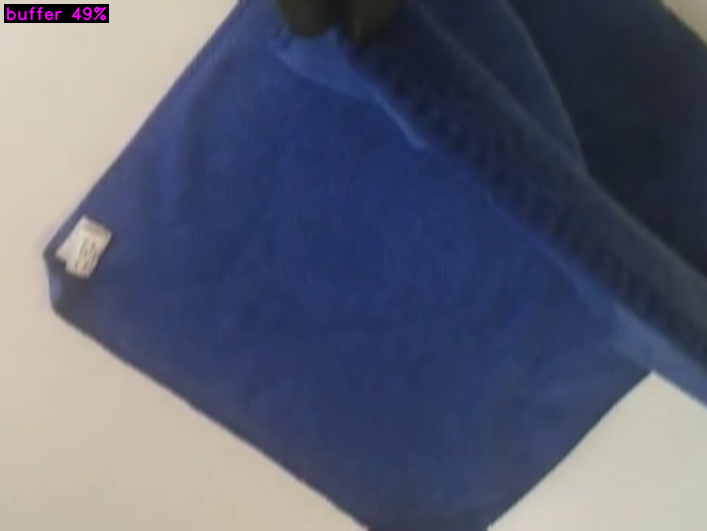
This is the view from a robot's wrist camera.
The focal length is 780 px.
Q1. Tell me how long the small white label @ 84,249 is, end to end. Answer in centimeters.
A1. 3.1 centimeters

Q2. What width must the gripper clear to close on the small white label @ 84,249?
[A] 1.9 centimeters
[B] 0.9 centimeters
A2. A

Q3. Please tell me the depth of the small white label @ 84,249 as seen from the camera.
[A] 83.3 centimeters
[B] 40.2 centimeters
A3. B

